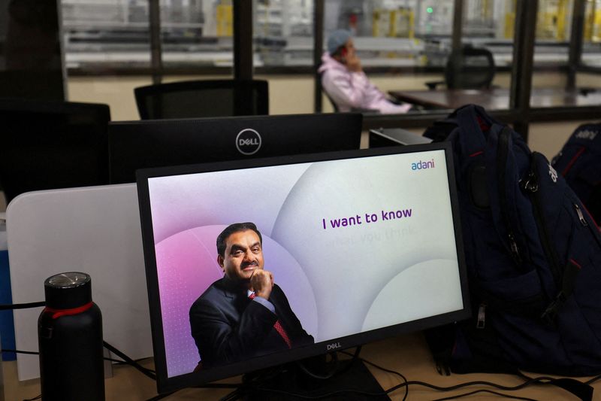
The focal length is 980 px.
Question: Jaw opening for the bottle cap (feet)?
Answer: 0.2 ft

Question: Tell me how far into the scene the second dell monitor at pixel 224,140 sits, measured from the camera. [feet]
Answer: 5.5 ft

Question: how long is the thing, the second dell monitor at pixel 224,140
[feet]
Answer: 1.4 ft

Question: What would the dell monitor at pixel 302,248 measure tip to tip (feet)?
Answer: 1.6 ft

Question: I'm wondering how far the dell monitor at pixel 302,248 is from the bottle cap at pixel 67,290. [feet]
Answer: 1.2 ft

